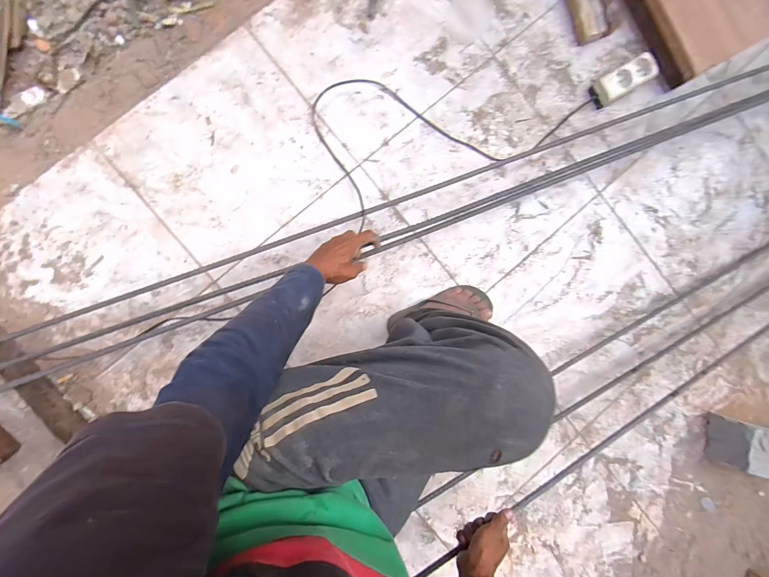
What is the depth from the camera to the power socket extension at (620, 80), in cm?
76.8
